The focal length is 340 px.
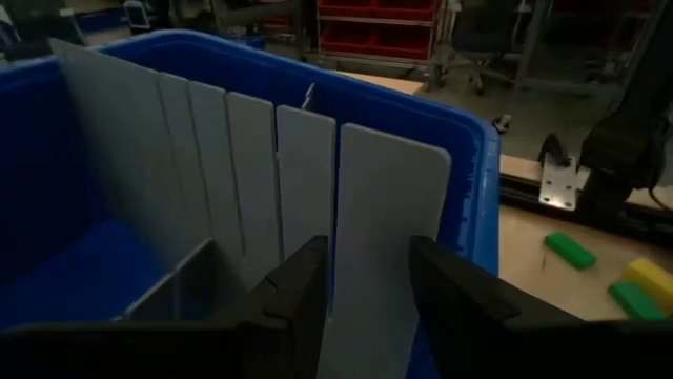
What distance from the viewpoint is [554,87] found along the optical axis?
7.465 feet

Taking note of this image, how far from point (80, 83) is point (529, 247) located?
1.877ft

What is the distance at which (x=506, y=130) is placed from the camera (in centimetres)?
243.1

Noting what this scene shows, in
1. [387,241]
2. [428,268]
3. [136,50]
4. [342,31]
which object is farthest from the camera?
[342,31]

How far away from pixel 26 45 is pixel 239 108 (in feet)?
13.415

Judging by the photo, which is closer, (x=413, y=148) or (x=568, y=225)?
(x=413, y=148)

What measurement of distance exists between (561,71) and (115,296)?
2.946 meters

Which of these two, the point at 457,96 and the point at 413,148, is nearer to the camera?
the point at 413,148

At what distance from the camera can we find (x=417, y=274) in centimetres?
9.5

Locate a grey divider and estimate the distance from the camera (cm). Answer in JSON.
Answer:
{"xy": [379, 242], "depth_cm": 12.1}

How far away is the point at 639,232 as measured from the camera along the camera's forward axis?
0.498 metres

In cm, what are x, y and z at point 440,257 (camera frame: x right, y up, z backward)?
(2.6, -1.7, -8.7)

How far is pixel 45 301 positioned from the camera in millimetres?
334

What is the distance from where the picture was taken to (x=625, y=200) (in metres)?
0.496

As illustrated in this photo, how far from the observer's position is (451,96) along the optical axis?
9.971 feet

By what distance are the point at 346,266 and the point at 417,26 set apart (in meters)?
3.372

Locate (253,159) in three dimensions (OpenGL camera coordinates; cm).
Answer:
(-3.7, 1.4, -14.8)

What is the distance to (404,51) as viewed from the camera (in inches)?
123.47
